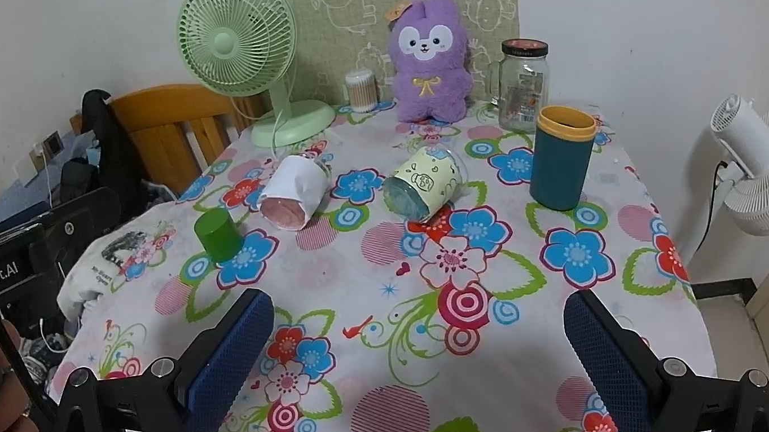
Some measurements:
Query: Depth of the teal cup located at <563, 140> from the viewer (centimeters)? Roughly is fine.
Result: 33 cm
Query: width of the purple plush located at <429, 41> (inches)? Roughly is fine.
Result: 5 in
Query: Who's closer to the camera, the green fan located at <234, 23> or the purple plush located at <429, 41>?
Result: the green fan
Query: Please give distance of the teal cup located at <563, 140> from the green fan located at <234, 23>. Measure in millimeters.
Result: 480 mm
